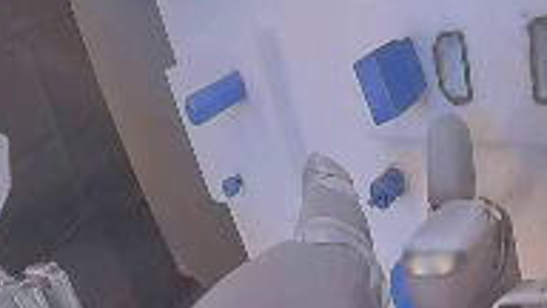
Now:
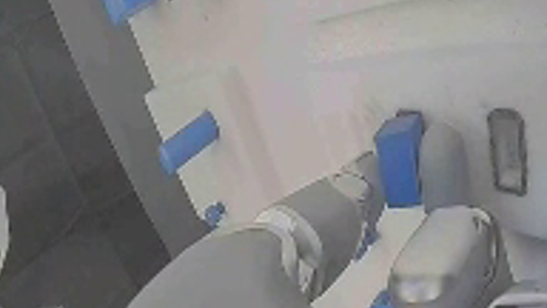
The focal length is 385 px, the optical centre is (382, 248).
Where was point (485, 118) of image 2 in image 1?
[525, 28]
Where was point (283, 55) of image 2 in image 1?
[321, 1]
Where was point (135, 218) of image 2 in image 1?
[138, 227]
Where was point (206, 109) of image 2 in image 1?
[233, 69]
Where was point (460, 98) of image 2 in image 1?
[500, 12]
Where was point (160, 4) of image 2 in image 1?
out of view
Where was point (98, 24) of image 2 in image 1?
[120, 7]
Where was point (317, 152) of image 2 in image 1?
[348, 100]
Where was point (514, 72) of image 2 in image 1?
out of view
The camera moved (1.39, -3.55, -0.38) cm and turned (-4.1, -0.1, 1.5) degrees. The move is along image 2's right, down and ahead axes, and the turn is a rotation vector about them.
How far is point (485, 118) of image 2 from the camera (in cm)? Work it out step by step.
Match in image 1: (525, 28)
Lens distortion: too large to triangulate
Depth by eye ≈ 11.4 cm
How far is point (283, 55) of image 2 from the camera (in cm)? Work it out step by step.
Match in image 1: (321, 1)
Lens distortion: too large to triangulate
Depth by eye ≈ 16.8 cm
